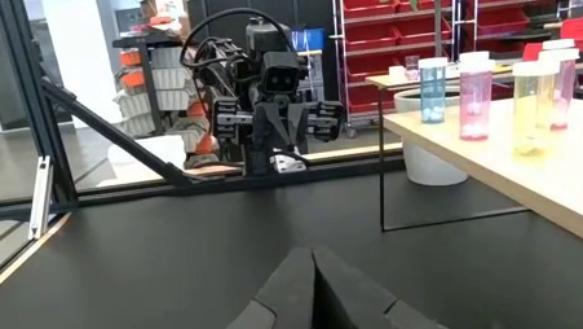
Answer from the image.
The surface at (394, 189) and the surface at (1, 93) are 517.9 cm apart.
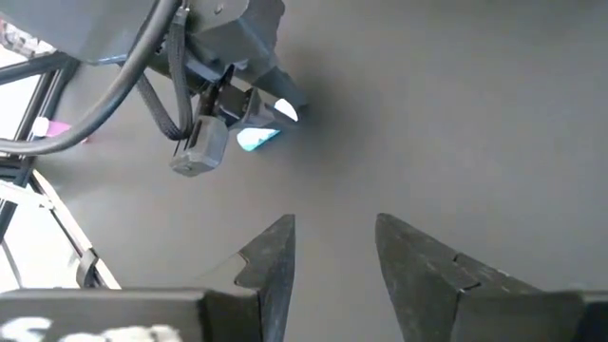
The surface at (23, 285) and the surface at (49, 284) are 8.9 cm apart.
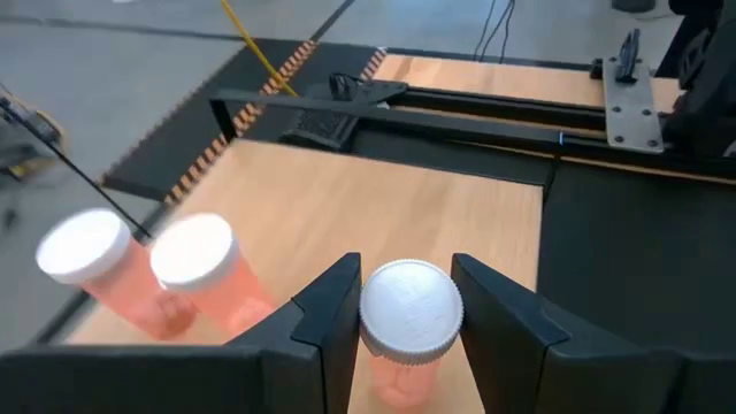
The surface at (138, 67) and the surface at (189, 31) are 50.9 cm apart.
